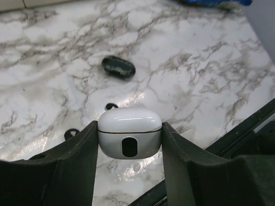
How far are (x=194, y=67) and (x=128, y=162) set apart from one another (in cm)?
27.3

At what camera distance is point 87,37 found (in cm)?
33.5

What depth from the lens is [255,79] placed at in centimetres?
48.0

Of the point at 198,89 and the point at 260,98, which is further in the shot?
the point at 260,98

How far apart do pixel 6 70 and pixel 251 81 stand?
0.570 metres

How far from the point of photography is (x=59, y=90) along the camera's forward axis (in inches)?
11.44

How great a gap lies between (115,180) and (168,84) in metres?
0.221

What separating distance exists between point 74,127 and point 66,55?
0.448ft

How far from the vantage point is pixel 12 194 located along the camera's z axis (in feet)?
0.158

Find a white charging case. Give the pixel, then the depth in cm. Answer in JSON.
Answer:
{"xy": [130, 133], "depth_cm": 12.8}

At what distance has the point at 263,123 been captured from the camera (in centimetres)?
44.6

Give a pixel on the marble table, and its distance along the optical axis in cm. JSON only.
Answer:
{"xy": [193, 86], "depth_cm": 39.5}

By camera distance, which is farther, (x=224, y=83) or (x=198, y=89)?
(x=224, y=83)

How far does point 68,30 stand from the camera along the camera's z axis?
325mm

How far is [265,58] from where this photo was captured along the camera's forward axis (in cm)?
52.6

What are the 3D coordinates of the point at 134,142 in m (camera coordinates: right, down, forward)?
(-0.003, 0.029, 0.130)

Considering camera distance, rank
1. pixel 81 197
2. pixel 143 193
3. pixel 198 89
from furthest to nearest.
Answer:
pixel 198 89
pixel 143 193
pixel 81 197

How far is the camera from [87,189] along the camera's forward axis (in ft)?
0.348

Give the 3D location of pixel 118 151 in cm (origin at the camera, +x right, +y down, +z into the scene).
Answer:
(-1.6, 3.7, 13.2)
